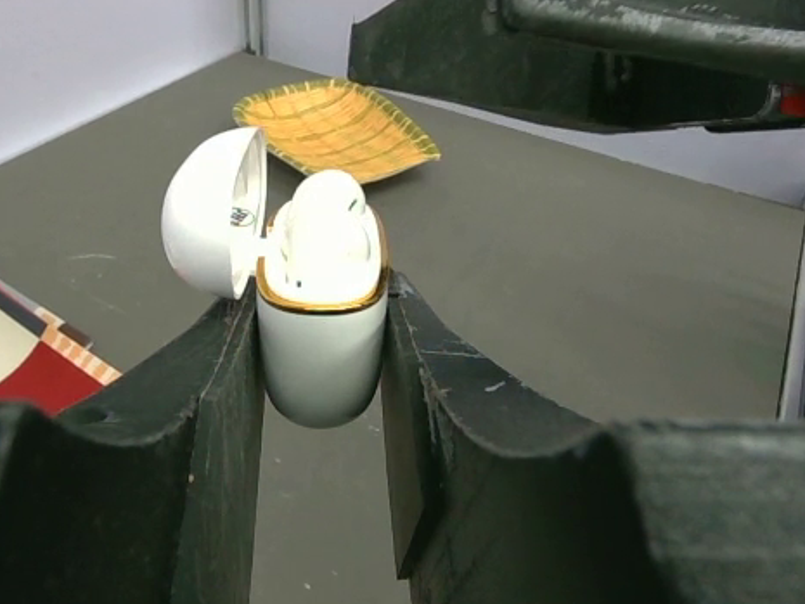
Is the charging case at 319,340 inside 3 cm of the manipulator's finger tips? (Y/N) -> N
